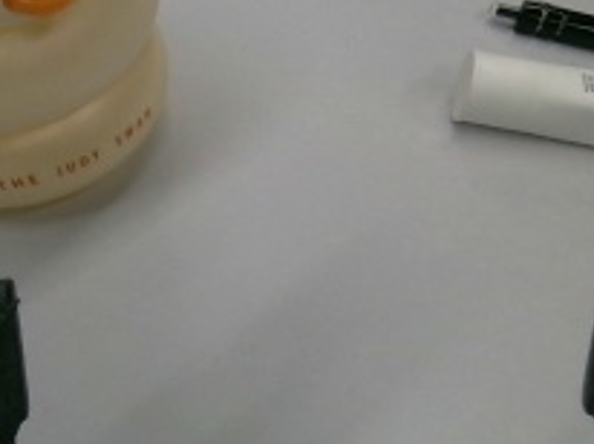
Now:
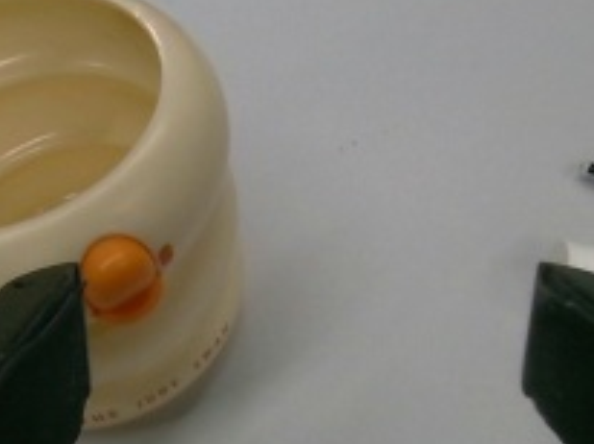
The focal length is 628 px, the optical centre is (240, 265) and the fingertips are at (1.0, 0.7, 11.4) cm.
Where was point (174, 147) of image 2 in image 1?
out of view
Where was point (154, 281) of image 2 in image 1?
out of view
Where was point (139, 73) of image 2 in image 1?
out of view
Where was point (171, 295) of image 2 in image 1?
[88, 13]
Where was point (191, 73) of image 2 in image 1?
out of view
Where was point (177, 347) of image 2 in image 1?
[97, 117]
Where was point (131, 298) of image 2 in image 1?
out of view
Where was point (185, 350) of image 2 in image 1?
[106, 122]
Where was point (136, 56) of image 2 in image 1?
out of view
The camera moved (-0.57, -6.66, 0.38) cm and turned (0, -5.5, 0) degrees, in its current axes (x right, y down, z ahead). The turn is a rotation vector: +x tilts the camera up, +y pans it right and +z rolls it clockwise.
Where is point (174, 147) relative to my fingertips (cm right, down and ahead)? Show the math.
In image 1: out of view, so can't triangulate
Depth by eye: about 13.6 cm
Right of the camera = (x - centre x) * depth / focal length = (174 - 240) * 13.6 / 628 = -1.4 cm
Down from the camera = (y - centre y) * depth / focal length = (147 - 265) * 13.6 / 628 = -2.6 cm
Offset = (right, down, depth) - fingertips = (-1.4, -2.6, 13.6) - (1.0, 0.7, 11.4) = (-2.4, -3.3, 2.2) cm
If I closed now, would that point be between the fingertips? no
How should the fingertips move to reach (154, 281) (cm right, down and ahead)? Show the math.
In image 1: out of view, so can't triangulate
Depth by eye: about 13.2 cm
Right of the camera = (x - centre x) * depth / focal length = (154 - 240) * 13.2 / 628 = -1.8 cm
Down from the camera = (y - centre y) * depth / focal length = (281 - 265) * 13.2 / 628 = 0.3 cm
Offset = (right, down, depth) - fingertips = (-1.8, 0.3, 13.2) - (1.0, 0.7, 11.4) = (-2.8, -0.4, 1.8) cm
If I closed now, would that point be between the fingertips? no
